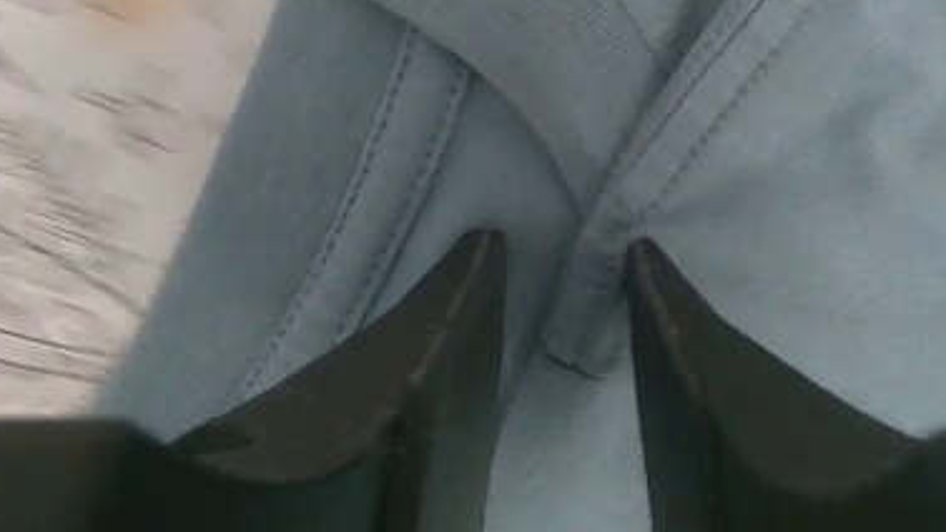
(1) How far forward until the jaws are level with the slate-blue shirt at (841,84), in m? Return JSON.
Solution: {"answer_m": 0.021}
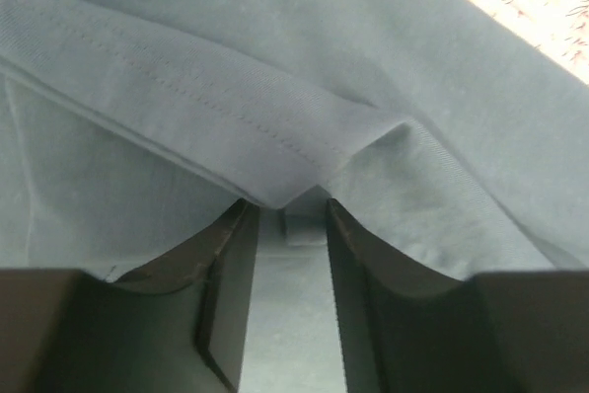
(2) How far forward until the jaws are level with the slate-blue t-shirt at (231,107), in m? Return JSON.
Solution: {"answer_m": 0.017}
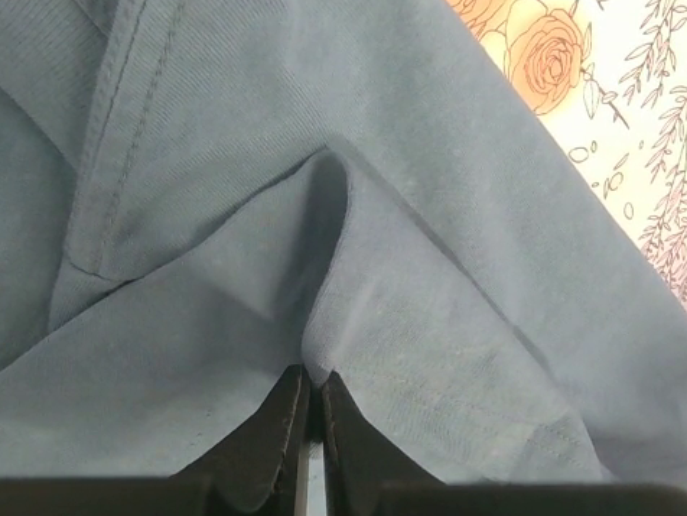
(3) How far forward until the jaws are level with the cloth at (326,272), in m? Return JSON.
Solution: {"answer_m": 0.019}
